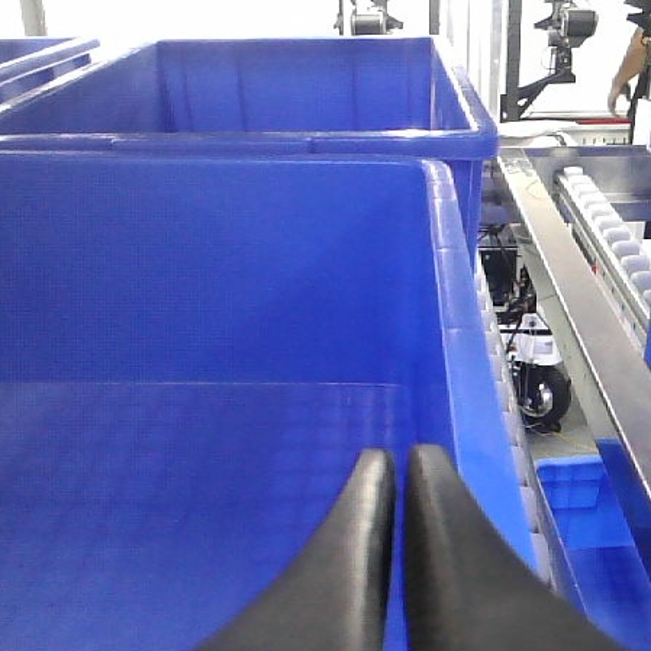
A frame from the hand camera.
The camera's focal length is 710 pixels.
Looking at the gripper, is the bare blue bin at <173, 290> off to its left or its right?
left
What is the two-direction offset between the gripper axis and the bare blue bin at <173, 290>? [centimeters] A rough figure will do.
14 cm left and 8 cm down
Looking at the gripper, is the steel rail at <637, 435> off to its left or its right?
right
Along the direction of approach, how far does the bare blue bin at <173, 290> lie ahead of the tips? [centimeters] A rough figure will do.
approximately 33 cm
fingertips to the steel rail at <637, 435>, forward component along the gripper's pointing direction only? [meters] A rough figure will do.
approximately 0.24 m
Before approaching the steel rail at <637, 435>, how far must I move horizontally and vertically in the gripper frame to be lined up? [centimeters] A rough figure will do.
13 cm right and 13 cm down
